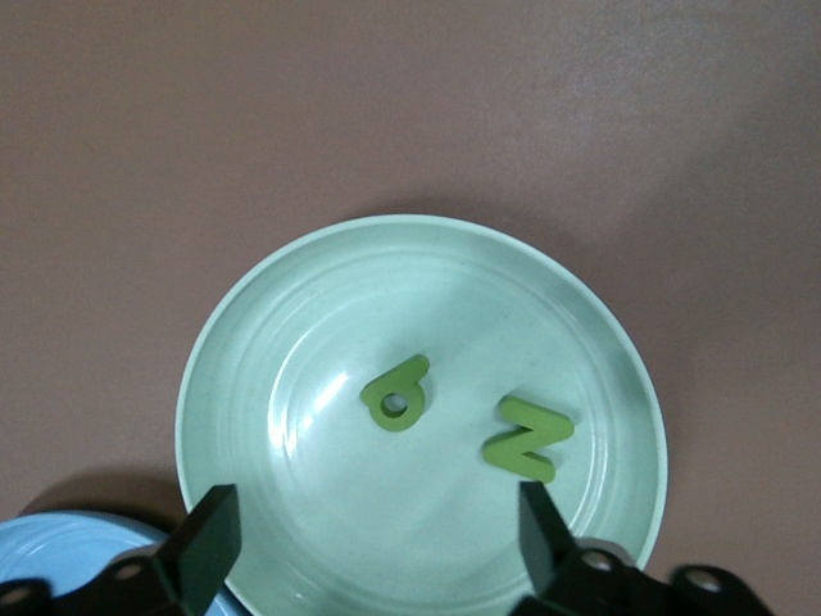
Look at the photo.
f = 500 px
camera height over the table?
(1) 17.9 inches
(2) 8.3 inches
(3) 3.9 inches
(2) 8.3 inches
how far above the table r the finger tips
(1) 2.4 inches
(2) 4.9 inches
(1) 2.4 inches
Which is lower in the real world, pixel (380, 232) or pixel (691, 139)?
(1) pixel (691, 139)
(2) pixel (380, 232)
(1) pixel (691, 139)
